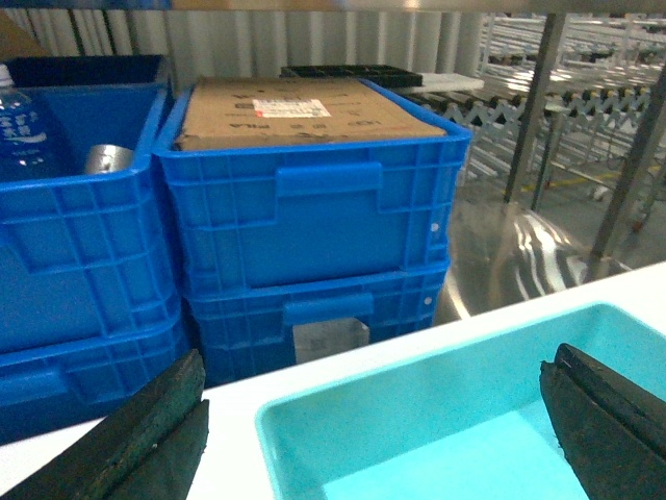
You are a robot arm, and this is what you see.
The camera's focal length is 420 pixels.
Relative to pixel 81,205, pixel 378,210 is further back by 121 mm.
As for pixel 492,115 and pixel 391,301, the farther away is pixel 492,115.
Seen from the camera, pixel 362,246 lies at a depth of 478 mm.
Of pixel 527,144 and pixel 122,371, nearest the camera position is pixel 122,371.
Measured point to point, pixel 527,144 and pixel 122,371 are 1310 mm apart.
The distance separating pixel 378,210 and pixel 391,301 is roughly 128 mm.
